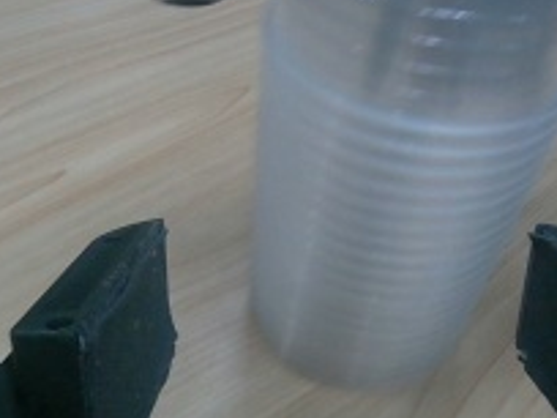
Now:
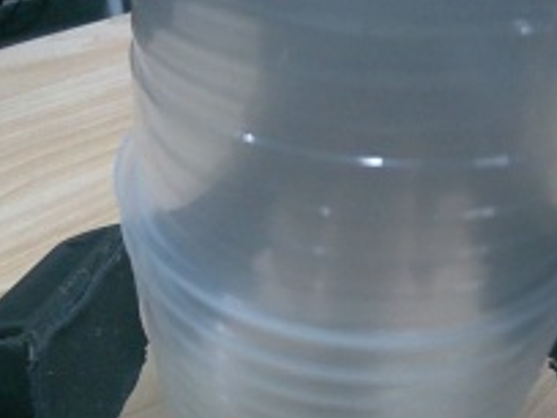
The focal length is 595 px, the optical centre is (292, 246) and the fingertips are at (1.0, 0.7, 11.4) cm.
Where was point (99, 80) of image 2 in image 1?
out of view
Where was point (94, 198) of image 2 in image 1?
[130, 97]
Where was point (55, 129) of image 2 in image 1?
[83, 39]
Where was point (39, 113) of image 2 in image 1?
[65, 24]
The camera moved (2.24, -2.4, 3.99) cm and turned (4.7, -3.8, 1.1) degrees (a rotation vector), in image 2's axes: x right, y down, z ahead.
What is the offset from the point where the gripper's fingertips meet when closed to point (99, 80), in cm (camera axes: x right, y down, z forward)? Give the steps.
In image 1: out of view, so can't triangulate
Estimated depth ≈ 31.8 cm
Right of the camera = (x - centre x) · depth / focal length = (99 - 292) · 31.8 / 595 = -10.3 cm
Down from the camera = (y - centre y) · depth / focal length = (80 - 246) · 31.8 / 595 = -8.9 cm
Offset = (right, down, depth) - fingertips = (-10.3, -8.9, 31.8) - (1.0, 0.7, 11.4) = (-11.3, -9.6, 20.4) cm
Would the fingertips close on that exact spot? no
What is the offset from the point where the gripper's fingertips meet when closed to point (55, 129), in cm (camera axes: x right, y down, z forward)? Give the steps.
In image 1: (83, 39)
Lens distortion: small
Without the rotation = (83, 39) rotated by (-4.7, 3.8, -1.1) degrees = (128, 99)
Shift in x = 128 - 55 = 73 px
Pixels from centre = 128 - 292 = -164 px
Depth = (focal length · move right - pixels from centre · move ahead) / shift = (595 · 2.24 - (-164) · 3.99) / 73 = (1332.8 - (-654.36)) / 73 = 1987.16 / 73 = 27.2 cm
Right of the camera = (x - centre x) · depth / focal length = (55 - 292) · 27.2 / 595 = -10.8 cm
Down from the camera = (y - centre y) · depth / focal length = (129 - 246) · 27.2 / 595 = -5.3 cm
Offset = (right, down, depth) - fingertips = (-10.8, -5.3, 27.2) - (1.0, 0.7, 11.4) = (-11.8, -6.0, 15.8) cm
Would the fingertips close on that exact spot? no
